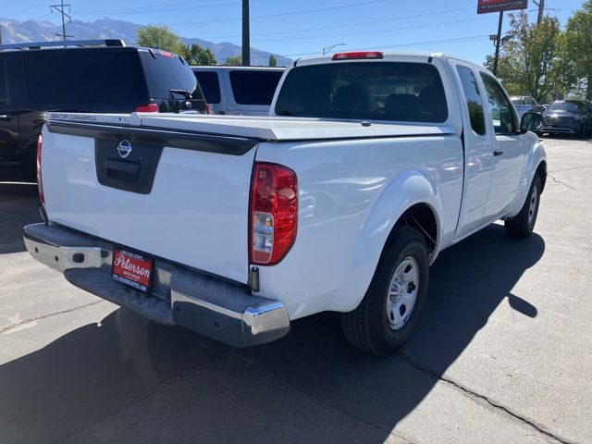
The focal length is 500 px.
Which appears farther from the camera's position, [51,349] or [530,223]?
[530,223]

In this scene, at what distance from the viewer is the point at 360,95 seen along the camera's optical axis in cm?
437

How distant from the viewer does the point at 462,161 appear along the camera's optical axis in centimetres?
383

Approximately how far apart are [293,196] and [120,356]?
1.79 metres

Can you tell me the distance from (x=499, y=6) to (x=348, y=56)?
48.3 m

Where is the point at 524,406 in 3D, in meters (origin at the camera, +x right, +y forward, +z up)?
(1.30, 2.84, -1.05)

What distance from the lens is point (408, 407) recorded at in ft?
9.20

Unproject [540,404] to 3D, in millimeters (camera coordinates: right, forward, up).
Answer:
(1403, 2857, -1048)

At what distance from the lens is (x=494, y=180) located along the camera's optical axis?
4.58m

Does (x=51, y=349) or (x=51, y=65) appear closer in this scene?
(x=51, y=349)

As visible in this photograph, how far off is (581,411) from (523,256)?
9.84 ft

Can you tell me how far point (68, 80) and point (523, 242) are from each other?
21.0 feet

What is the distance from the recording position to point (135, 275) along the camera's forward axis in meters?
2.82

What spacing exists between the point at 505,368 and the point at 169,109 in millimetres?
5431

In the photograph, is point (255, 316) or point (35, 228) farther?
point (35, 228)

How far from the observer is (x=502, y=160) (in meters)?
4.71

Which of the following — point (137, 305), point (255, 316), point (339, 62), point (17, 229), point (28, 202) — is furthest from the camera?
point (28, 202)

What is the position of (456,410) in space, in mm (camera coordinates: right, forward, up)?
(897, 2785, -1052)

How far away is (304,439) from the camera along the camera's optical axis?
2514 mm

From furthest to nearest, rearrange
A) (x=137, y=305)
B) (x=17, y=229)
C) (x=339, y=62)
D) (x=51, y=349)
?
(x=17, y=229) > (x=339, y=62) > (x=51, y=349) > (x=137, y=305)

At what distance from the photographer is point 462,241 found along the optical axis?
616cm

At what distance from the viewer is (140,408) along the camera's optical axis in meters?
2.71

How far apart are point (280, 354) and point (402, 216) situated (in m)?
1.22
